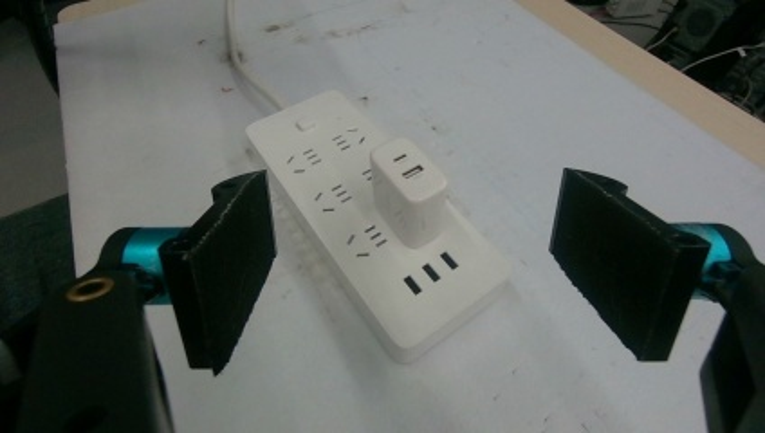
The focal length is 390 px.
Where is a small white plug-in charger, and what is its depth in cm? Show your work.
Pixel: (406, 177)
Endpoints: (380, 147), (437, 233)
Size in the image = sqrt((437 - 380)**2 + (233 - 147)**2) = 103 px
Real size ~ 6.1 cm
Depth = focal length * real size / size in the image = 390 * 6.1 / 103 = 23.1 cm
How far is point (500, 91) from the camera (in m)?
0.378
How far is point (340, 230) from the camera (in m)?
0.251
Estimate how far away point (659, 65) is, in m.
0.409
